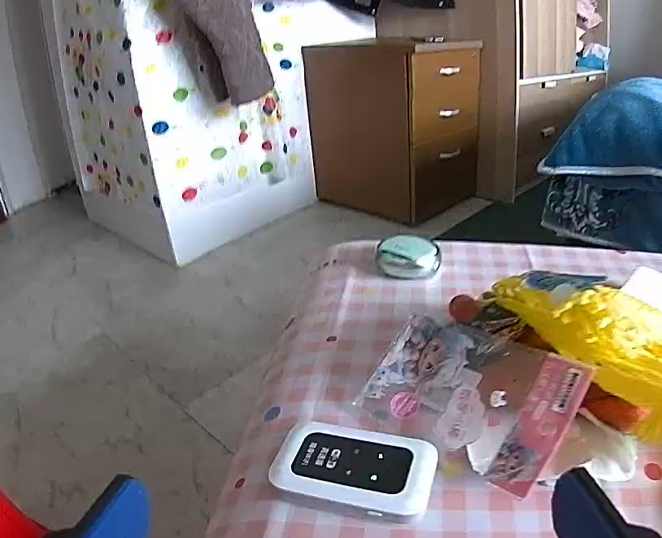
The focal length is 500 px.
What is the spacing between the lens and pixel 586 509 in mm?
83

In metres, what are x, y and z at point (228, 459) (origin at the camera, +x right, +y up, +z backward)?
(-0.189, -0.342, -0.854)

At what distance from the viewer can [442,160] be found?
1.610 meters

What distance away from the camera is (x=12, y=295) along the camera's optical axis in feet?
5.109

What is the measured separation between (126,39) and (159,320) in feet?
2.596

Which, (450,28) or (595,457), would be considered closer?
(595,457)

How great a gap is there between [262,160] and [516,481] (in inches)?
59.45

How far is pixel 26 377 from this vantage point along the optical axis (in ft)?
3.701

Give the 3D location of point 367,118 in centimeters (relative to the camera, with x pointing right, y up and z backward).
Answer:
(11.2, 48.7, -156.4)

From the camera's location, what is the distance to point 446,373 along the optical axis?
325 mm

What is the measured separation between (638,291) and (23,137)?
9.874 ft

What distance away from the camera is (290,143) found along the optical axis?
1.708 metres

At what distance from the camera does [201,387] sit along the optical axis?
103.7 cm

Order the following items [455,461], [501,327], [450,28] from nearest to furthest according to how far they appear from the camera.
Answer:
1. [455,461]
2. [501,327]
3. [450,28]

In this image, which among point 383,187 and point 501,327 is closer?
point 501,327

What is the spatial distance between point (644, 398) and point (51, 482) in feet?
3.269

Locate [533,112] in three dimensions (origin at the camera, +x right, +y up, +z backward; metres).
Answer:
(0.729, 0.593, -1.676)

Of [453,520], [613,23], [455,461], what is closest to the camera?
[453,520]

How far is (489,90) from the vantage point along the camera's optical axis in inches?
63.47

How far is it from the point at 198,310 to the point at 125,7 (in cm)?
87.5

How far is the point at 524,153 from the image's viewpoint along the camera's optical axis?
1.700 metres

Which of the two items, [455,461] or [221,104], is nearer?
[455,461]

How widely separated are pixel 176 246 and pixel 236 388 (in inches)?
25.69
